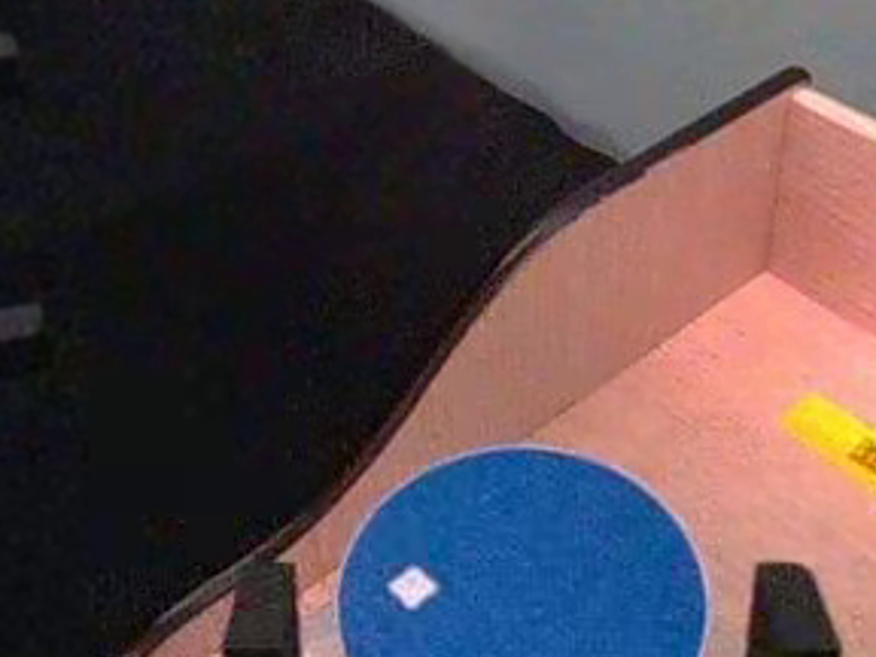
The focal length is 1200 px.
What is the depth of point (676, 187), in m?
0.255
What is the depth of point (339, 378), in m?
0.396
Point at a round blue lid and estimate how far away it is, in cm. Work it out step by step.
Location: (521, 606)
Endpoints: (339, 611), (707, 611)
Apparent size = 707 - 339 = 368 px
True size ≈ 4.6 cm
Distance = focal length * true size / apparent size = 1200 * 4.6 / 368 = 15.0 cm
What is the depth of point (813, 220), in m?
0.280
